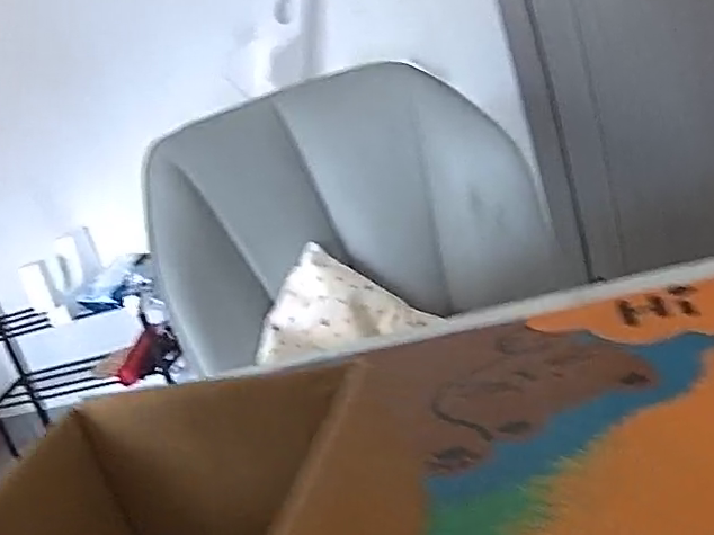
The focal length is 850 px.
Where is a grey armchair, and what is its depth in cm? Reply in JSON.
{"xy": [382, 166], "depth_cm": 101.6}
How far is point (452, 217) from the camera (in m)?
1.027
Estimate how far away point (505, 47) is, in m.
1.856
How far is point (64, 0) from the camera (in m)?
1.880
